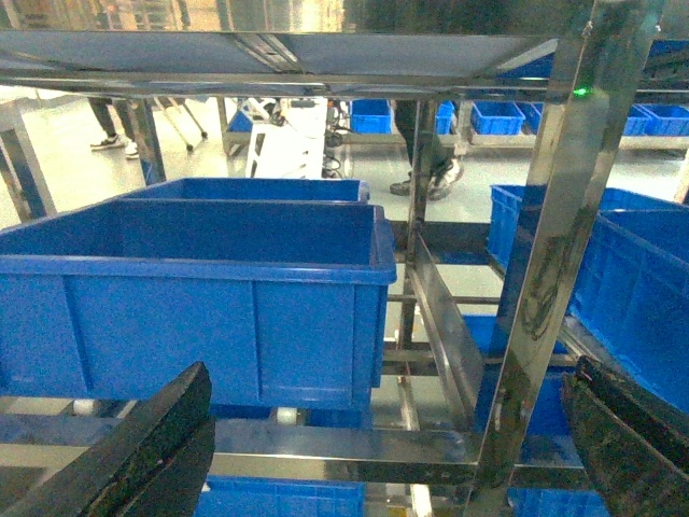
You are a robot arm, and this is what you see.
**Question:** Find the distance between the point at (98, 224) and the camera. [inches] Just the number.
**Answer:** 27.7

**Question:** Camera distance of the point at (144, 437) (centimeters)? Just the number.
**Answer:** 7.3

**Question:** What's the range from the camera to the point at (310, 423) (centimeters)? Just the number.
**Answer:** 50.6

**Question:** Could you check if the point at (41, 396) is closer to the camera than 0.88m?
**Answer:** yep

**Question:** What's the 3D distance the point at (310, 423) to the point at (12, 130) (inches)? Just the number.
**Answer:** 37.8

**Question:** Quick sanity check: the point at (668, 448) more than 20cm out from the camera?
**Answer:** nope

